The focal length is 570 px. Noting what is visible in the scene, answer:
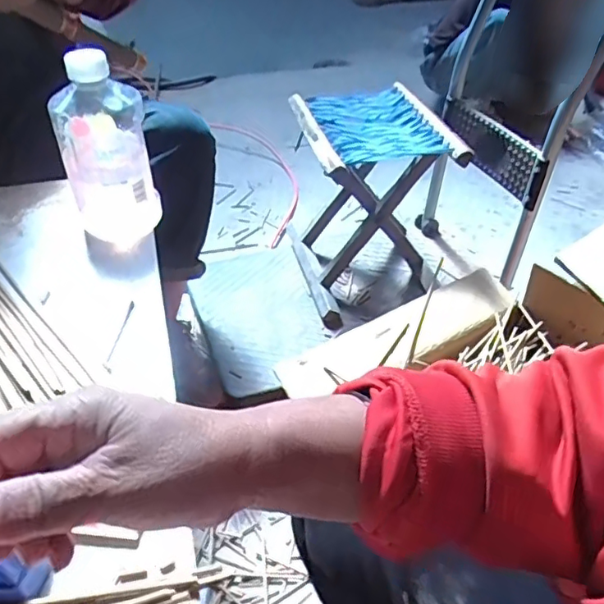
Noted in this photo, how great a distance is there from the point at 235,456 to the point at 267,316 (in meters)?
0.800

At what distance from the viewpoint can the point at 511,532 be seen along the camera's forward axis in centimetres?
27.5

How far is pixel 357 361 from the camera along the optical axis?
31.24 inches

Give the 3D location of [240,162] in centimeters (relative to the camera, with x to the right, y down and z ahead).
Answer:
(-18.6, -41.8, 170.5)

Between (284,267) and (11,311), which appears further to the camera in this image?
(284,267)

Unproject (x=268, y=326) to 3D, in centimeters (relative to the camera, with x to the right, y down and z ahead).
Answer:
(-6.0, 4.3, 101.6)

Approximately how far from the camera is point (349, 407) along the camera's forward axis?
277mm

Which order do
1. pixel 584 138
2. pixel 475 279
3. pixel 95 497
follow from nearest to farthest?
pixel 95 497 → pixel 475 279 → pixel 584 138

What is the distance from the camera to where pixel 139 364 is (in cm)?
51.6

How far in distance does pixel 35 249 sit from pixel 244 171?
3.548ft

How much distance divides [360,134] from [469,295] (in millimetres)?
337

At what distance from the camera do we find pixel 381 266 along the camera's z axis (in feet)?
3.727

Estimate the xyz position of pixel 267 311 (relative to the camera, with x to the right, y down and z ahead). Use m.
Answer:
(-0.064, 0.017, 1.043)

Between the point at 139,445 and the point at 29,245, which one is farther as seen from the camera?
the point at 29,245

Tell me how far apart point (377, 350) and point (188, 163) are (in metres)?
0.403

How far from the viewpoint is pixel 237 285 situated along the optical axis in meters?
1.086

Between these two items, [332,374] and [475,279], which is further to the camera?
[475,279]

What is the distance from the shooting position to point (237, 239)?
1.425 m

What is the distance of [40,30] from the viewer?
86.7 cm

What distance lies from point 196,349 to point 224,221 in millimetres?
543

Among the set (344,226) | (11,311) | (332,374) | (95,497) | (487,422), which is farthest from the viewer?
(344,226)

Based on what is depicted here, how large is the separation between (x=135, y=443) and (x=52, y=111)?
495 millimetres

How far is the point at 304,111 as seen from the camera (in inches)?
40.13
